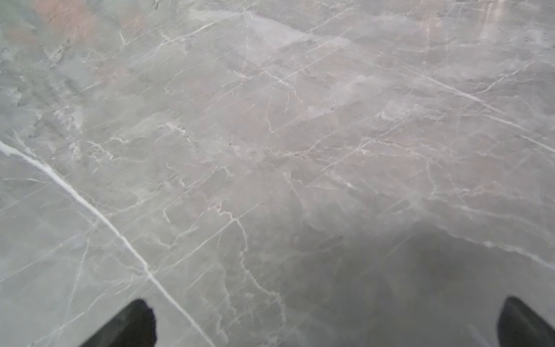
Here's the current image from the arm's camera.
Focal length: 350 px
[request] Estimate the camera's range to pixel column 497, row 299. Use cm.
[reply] About 15.7 centimetres.
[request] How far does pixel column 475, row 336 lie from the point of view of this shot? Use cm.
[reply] About 15.2 centimetres.
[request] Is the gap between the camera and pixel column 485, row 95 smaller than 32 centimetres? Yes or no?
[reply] Yes.
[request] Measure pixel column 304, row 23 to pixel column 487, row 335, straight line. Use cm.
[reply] About 23.8 centimetres.
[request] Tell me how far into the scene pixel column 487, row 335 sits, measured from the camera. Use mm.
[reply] About 151 millimetres.
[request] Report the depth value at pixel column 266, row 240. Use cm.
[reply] About 19.4 centimetres.
